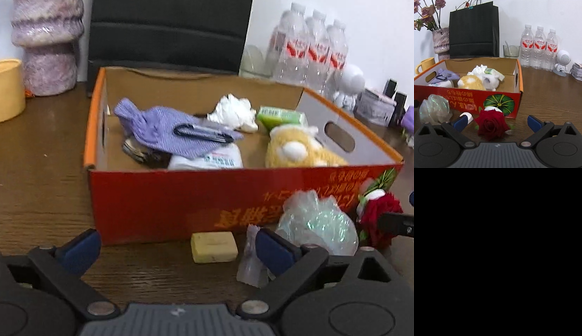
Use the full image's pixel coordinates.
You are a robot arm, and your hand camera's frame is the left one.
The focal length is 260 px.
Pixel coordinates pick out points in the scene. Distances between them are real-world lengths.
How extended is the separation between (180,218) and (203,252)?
3.0 centimetres

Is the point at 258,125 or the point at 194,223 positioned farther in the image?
the point at 258,125

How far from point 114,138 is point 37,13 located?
24.2 centimetres

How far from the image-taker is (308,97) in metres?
0.41

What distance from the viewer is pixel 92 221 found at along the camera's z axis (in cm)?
19.4

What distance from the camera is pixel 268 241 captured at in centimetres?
12.1

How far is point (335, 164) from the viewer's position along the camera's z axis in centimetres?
24.9

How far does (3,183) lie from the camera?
19.9cm

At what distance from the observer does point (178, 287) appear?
16.4cm

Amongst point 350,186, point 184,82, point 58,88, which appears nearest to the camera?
point 350,186

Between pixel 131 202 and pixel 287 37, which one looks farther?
pixel 287 37

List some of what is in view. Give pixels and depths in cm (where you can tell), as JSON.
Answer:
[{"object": "black carabiner", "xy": [200, 134], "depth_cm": 23.7}, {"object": "orange cardboard box", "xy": [166, 203], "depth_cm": 16.4}, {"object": "small crumpled clear wrapper", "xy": [250, 266]}, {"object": "bunched iridescent plastic bag", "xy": [316, 223], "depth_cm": 16.2}, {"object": "yellow soap bar", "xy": [213, 247], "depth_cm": 18.4}, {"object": "purple vase", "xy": [49, 27], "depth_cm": 30.5}]

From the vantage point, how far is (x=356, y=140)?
0.32m

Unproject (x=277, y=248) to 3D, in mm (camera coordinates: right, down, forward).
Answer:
(33, 36, 113)

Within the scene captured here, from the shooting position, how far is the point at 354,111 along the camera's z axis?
67.5cm

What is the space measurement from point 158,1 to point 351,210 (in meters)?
0.39

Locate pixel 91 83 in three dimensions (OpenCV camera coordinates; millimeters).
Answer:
(-186, -139, 382)

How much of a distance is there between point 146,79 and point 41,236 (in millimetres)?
241
